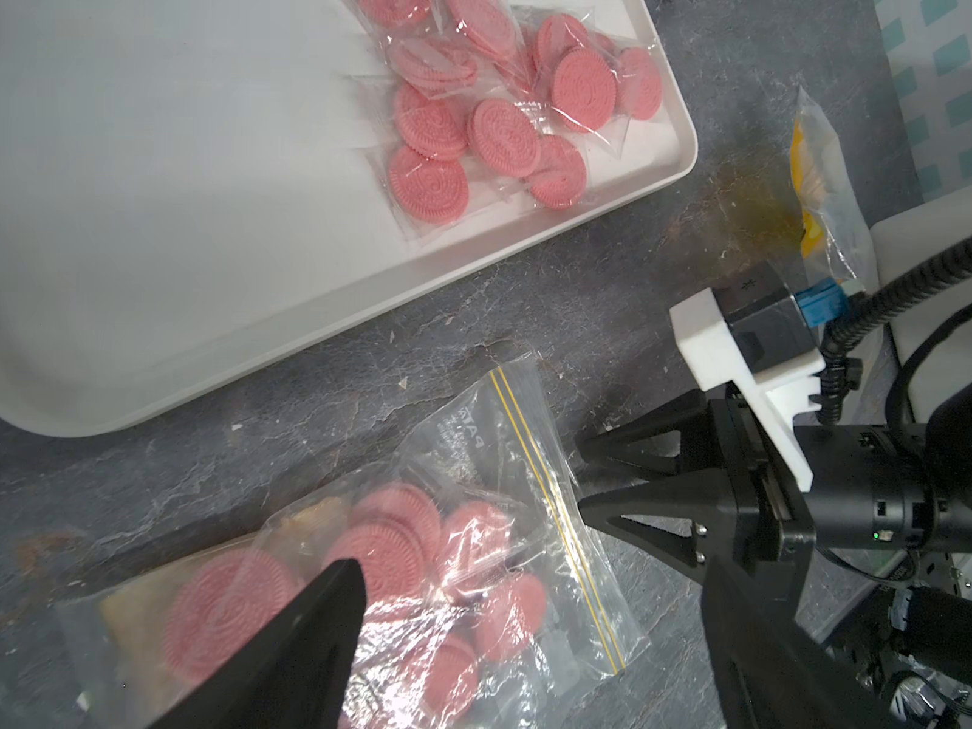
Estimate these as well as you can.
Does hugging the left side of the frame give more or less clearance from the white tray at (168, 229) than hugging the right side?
less
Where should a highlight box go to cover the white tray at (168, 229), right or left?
left
